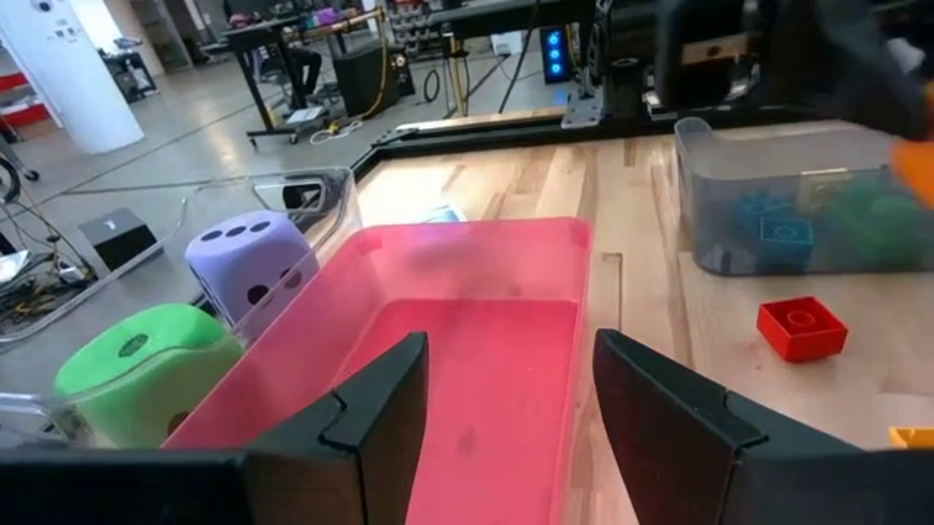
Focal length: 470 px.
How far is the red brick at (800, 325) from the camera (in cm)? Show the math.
Actual size ≈ 3.9 cm
Opposite edges: (797, 297), (806, 361)
Size in the image = √((806 − 797)² + (361 − 297)²) = 65 px
Distance = focal length × actual size ÷ size in the image = 470 × 3.9 ÷ 65 = 28.2 cm
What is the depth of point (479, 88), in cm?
395.1
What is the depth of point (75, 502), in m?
0.036
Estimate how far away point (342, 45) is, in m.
4.813
